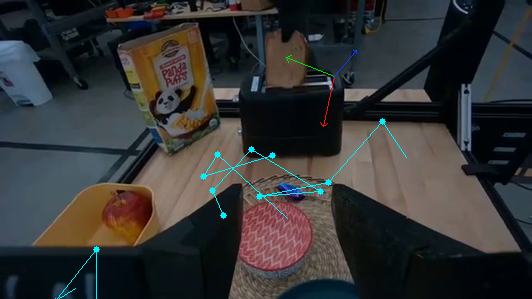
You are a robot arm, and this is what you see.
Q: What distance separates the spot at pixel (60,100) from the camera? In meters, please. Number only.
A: 3.023
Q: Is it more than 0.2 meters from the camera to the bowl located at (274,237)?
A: yes
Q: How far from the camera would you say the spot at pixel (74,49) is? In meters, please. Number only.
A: 3.638
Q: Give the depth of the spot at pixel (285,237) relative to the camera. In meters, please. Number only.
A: 0.390
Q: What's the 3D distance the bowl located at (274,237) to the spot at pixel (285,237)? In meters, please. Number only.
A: 0.016
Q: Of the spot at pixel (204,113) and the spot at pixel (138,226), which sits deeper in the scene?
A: spot at pixel (204,113)
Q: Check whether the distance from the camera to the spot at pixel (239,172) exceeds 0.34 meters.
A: yes
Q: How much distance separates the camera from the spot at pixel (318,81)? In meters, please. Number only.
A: 0.576
